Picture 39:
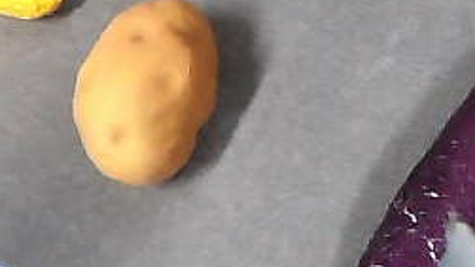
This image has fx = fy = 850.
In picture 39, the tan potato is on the left.
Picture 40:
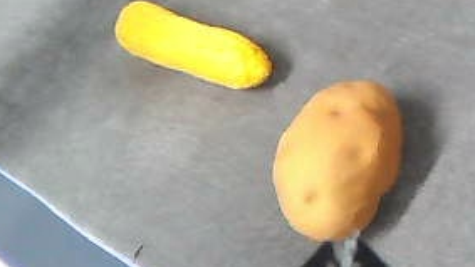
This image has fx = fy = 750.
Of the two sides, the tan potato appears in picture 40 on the right.
